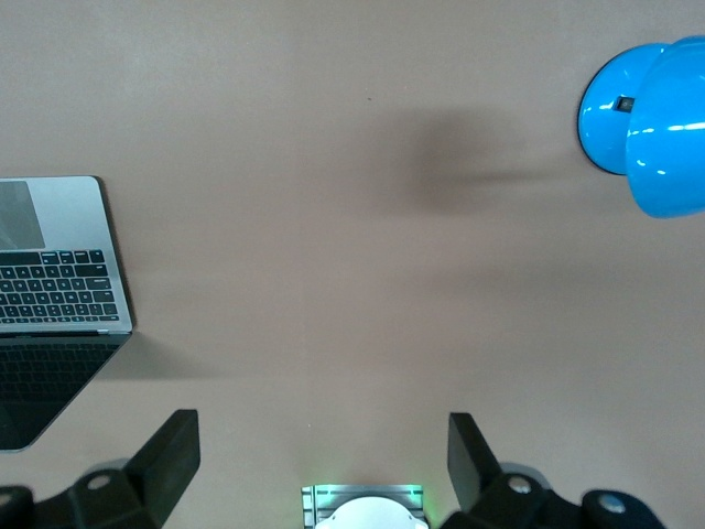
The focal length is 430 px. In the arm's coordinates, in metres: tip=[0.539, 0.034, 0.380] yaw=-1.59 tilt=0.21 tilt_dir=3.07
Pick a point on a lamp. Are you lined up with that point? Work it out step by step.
Lamp: pixel (649, 121)
Where the gripper would land: (346, 213)
Offset right in the picture: about 0.195 m
Offset up in the picture: about 0.108 m
Picture right, in the arm's axes = (cos(yaw), sin(yaw)) = (cos(-1.59), sin(-1.59)) = (-0.019, -1.000)
Picture up, in the arm's axes = (-sin(yaw), cos(yaw)) = (1.000, -0.019)
Move = offset right * picture right + offset up * picture up = 0.195 * (-0.019, -1.000) + 0.108 * (1.000, -0.019) = (0.104, -0.197) m
Target = tip + move = (0.539, 0.034) + (0.104, -0.197) = (0.643, -0.163) m
Distance to move = sqrt(0.104^2 + (-0.197)^2) = 0.223 m
Lined up (within 0.02 m)? 0.223 >= 0.02, so no
